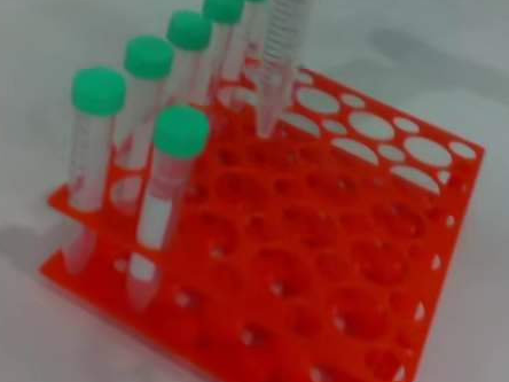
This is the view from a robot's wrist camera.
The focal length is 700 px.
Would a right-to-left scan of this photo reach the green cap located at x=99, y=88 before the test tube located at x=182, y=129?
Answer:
No
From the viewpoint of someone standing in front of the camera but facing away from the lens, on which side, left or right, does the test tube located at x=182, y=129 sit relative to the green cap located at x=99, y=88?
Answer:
Right
